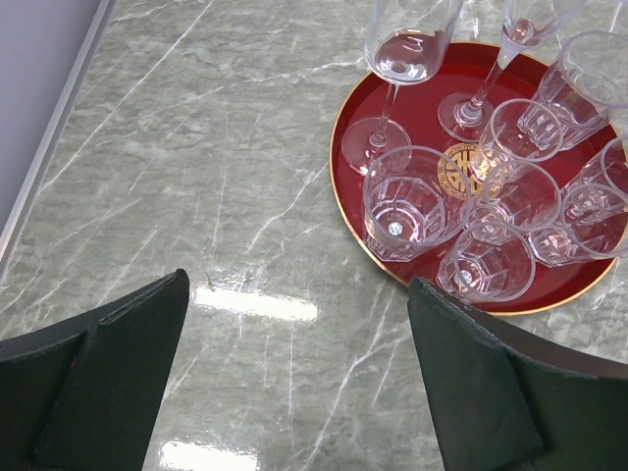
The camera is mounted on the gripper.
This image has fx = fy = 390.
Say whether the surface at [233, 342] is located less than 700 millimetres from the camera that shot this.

yep

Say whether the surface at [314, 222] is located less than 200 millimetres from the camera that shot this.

nope

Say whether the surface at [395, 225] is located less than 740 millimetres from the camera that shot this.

yep

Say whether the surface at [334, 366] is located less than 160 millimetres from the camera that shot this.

nope

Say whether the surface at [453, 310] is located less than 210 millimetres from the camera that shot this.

yep

